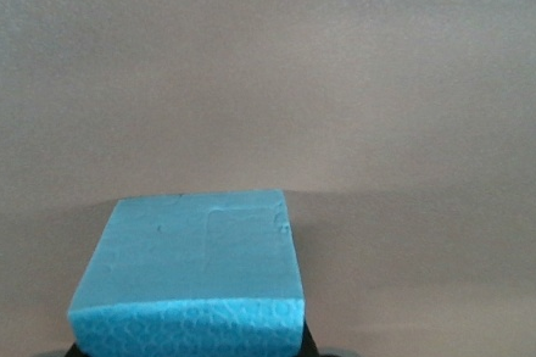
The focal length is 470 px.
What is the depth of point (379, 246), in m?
0.175
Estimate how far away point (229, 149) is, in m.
0.163
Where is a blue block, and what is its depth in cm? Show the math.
Location: (186, 311)
Edges: (72, 324), (304, 311)
Span in the image = √((304 - 72)² + (324 - 311)²) = 232 px
True span ≈ 5.6 cm
Depth = focal length × true span / span in the image = 470 × 5.6 / 232 = 11.3 cm
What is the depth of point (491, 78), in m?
0.151
